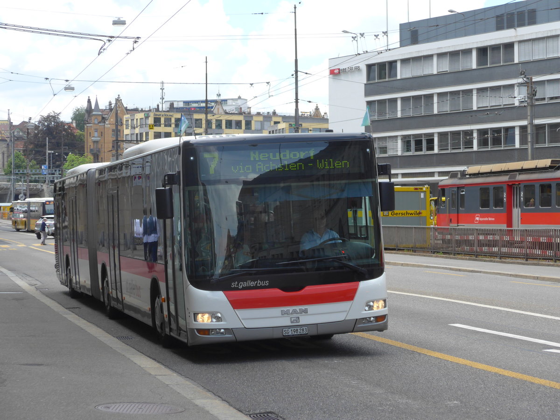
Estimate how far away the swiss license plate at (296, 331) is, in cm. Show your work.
Endpoints: (282, 332), (307, 330)
True size ≈ 30.3 cm
Size in the image = √((307 − 282)² + (332 − 330)²) = 25 px
Focal length ≈ 1450 px
Depth = focal length × true size ÷ size in the image = 1450 × 30.3 ÷ 25 = 1757.4 cm
